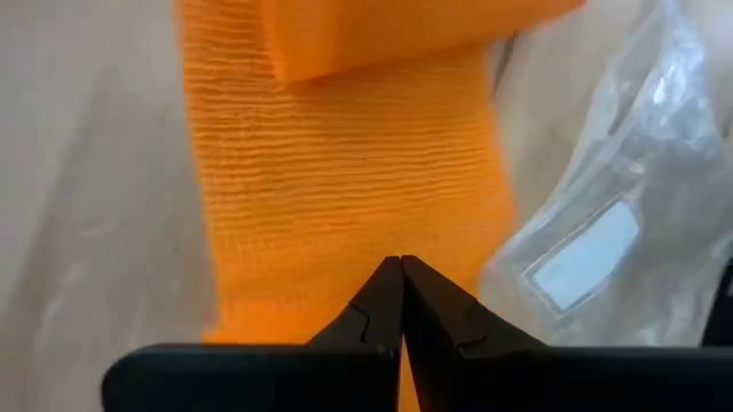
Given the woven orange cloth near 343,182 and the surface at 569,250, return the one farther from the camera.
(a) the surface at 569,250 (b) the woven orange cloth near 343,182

a

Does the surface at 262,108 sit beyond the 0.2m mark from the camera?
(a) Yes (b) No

b

